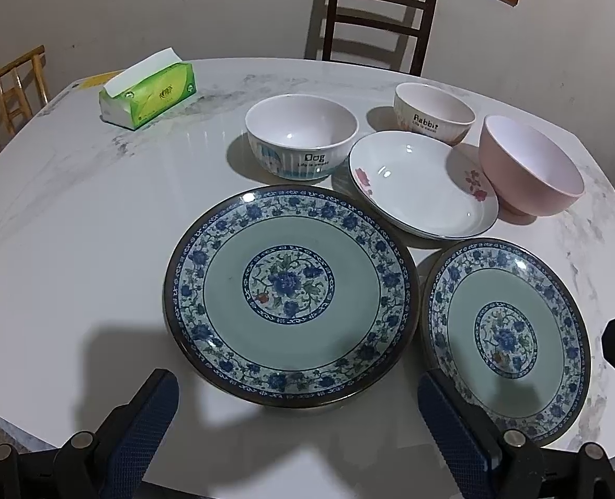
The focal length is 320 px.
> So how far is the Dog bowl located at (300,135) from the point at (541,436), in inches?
about 15.1 inches
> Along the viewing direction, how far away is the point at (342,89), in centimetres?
about 49.9 centimetres
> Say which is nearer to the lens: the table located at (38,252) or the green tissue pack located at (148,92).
the table
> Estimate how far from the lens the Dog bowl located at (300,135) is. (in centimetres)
about 36.0 centimetres
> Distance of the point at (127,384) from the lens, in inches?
about 7.8 inches
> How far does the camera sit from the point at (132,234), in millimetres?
about 282 millimetres
